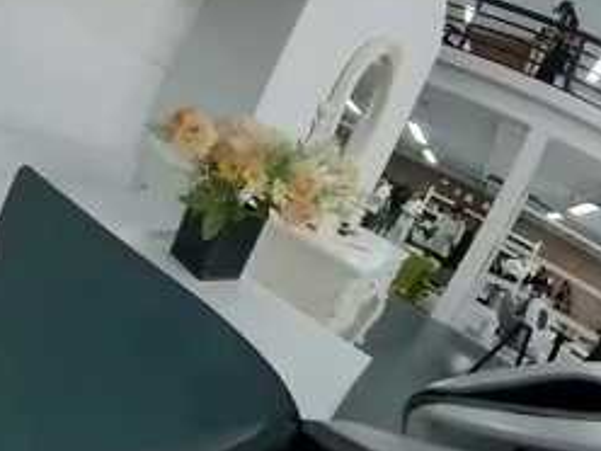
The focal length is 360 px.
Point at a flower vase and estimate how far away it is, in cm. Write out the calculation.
Location: (224, 255)
Edge pixels: (173, 245), (253, 248)
Span in the image = √((253 − 173)² + (248 − 245)²) = 80 px
Real span ≈ 12.5 cm
Distance from the camera = focal length × real span ÷ span in the image = 360 × 12.5 ÷ 80 = 56.2 cm
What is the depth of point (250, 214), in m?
0.537
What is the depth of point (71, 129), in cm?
59.0
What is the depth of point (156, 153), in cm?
71.7
